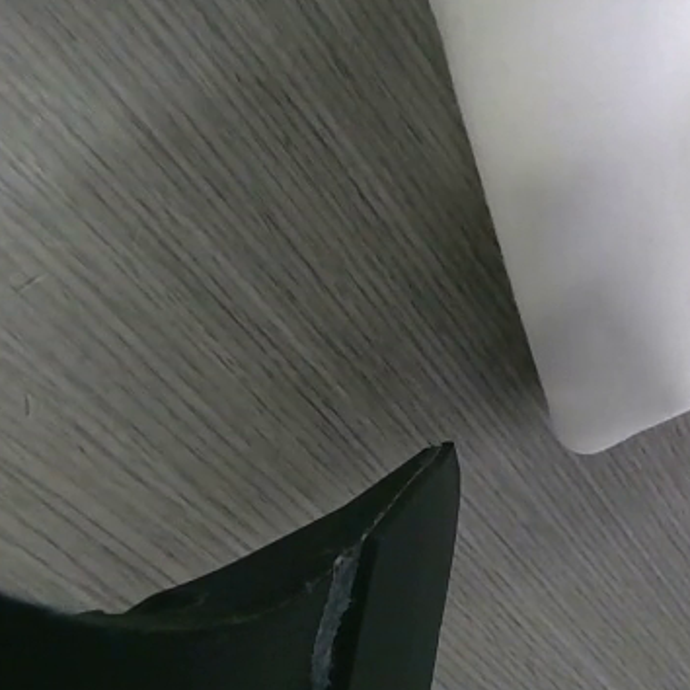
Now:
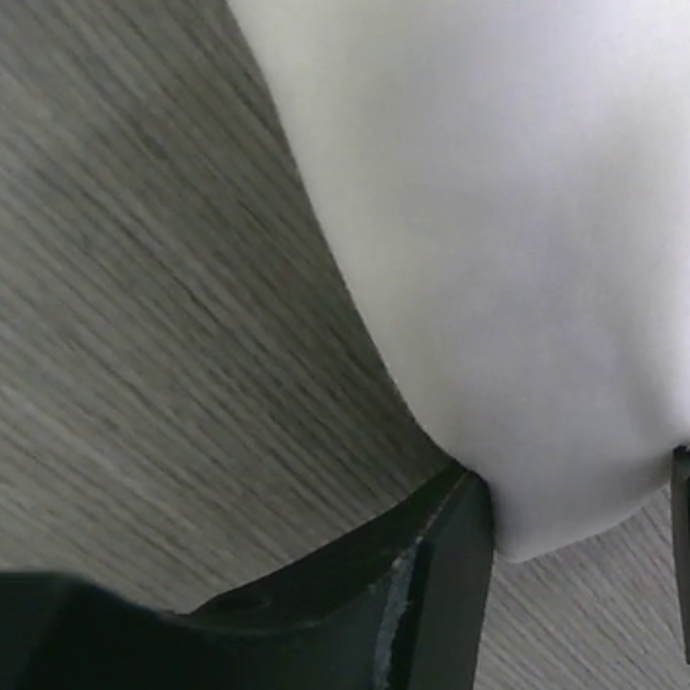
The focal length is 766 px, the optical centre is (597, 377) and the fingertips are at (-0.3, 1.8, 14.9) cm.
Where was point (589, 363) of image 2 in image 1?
[671, 255]
